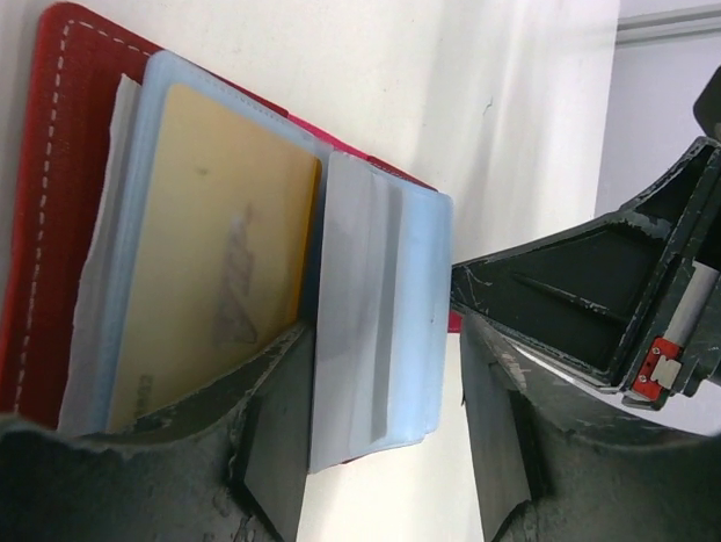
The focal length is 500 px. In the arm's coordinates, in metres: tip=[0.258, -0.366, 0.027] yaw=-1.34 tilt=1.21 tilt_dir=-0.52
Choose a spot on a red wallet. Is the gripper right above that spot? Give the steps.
Red wallet: at (88, 51)
Going straight down, the gripper lands at: (360, 323)
Offset right in the picture ≈ -0.071 m
Offset up in the picture ≈ 0.065 m
Picture right, in the arm's axes = (cos(yaw), sin(yaw)) = (cos(-1.34), sin(-1.34)) = (0.229, -0.973)
Picture up, in the arm's axes = (-sin(yaw), cos(yaw)) = (0.973, 0.229)
Move = offset right × picture right + offset up × picture up = -0.071 × (0.229, -0.973) + 0.065 × (0.973, 0.229) = (0.047, 0.084) m
Goal = tip + move = (0.258, -0.366) + (0.047, 0.084) = (0.305, -0.282) m
Distance to move = √(0.047² + 0.084²) = 0.096 m
Lined up (within 0.02 m)? 0.096 ≥ 0.02, so no
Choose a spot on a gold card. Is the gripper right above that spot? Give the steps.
Gold card: at (234, 176)
Going straight down, the gripper lands at: (360, 323)
Offset right in the picture ≈ -0.044 m
Offset up in the picture ≈ 0.043 m
Picture right, in the arm's axes = (cos(yaw), sin(yaw)) = (cos(-1.34), sin(-1.34)) = (0.229, -0.973)
Picture up, in the arm's axes = (-sin(yaw), cos(yaw)) = (0.973, 0.229)
Move = offset right × picture right + offset up × picture up = -0.044 × (0.229, -0.973) + 0.043 × (0.973, 0.229) = (0.032, 0.053) m
Goal = tip + move = (0.258, -0.366) + (0.032, 0.053) = (0.290, -0.313) m
Distance to move = √(0.032² + 0.053²) = 0.062 m
Lined up (within 0.02 m)? 0.062 ≥ 0.02, so no
